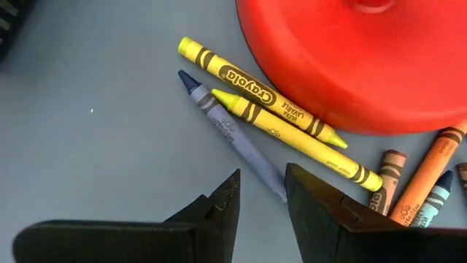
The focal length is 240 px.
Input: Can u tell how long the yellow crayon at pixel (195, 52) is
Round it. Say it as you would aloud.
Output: Four inches.
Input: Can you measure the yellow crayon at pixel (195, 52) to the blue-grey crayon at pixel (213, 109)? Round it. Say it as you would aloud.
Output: One inch.
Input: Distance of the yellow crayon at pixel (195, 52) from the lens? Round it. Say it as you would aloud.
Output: Four inches.
